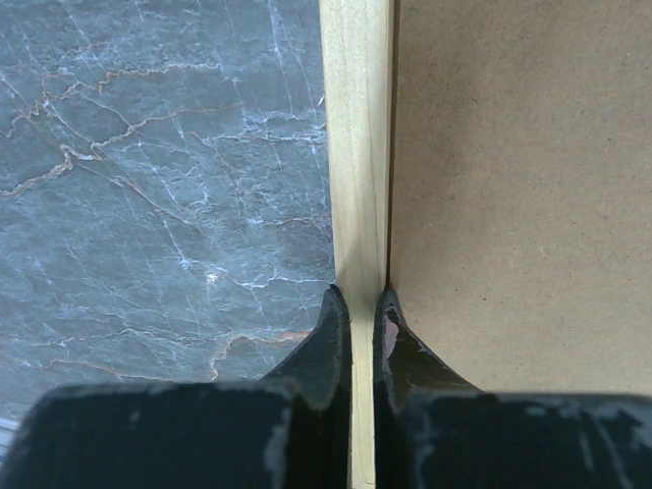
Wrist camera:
- the board @ (595, 204) depth estimate: 11.8 cm
- closer: the light wood rail @ (356, 153) or the table @ (116, 204): the light wood rail
- estimated depth of pixel (0, 261): 20.4 cm
